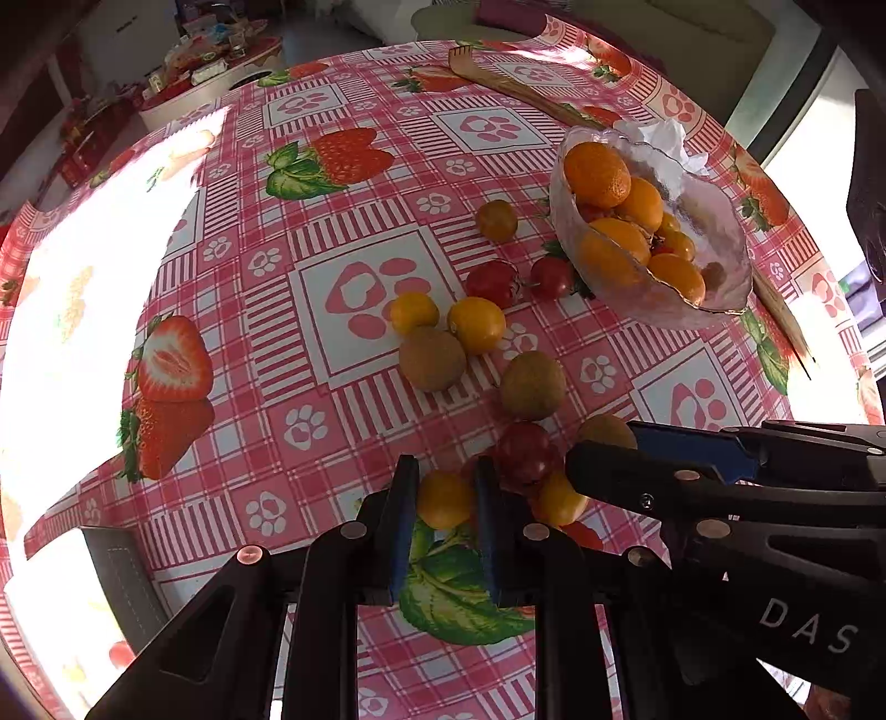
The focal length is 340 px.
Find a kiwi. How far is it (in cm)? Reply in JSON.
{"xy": [533, 381], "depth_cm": 12.2}
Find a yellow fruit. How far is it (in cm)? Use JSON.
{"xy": [475, 321], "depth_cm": 13.0}
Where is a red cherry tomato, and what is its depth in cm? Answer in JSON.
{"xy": [552, 276], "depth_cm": 14.6}
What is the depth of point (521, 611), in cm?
11.2
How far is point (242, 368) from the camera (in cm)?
13.7
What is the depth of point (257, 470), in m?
0.123
